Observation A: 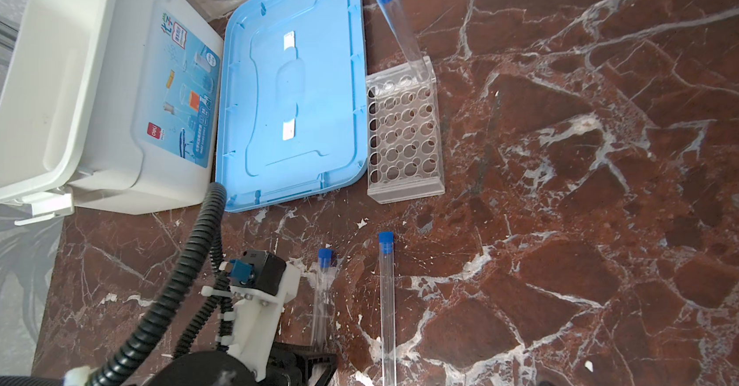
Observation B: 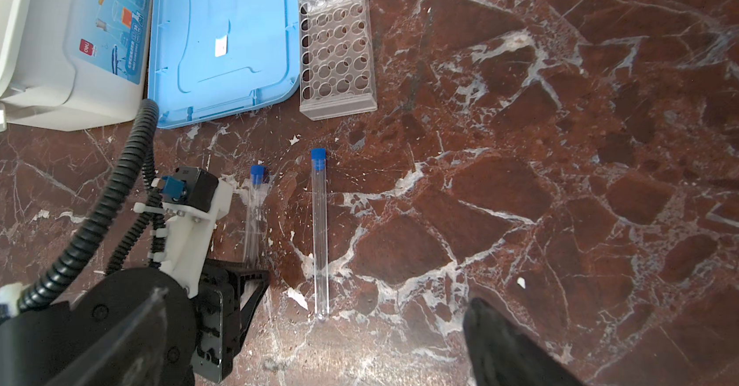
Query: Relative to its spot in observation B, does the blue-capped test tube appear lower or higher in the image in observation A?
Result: Lower.
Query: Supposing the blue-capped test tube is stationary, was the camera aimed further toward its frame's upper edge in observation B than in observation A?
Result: No.
